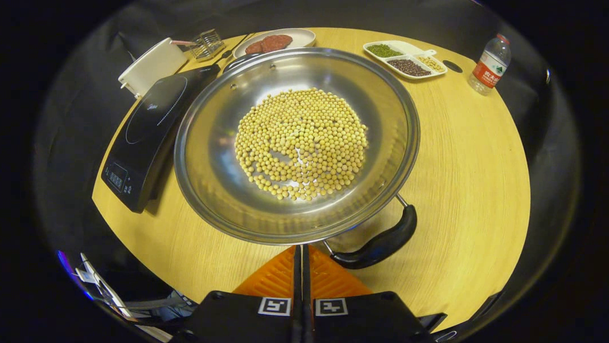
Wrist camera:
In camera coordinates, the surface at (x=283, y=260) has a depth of 11.3 cm.
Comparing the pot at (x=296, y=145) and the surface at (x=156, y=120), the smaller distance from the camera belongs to the pot at (x=296, y=145).
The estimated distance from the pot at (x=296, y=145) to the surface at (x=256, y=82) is 12.7 cm.
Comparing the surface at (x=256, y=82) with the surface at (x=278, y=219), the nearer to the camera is the surface at (x=278, y=219).
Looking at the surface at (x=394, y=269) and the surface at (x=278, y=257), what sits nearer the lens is the surface at (x=278, y=257).
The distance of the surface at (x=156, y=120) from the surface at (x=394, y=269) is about 45.5 cm.
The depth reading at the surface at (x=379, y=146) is 18.1 cm.
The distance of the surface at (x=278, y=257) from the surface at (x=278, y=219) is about 5.3 cm.
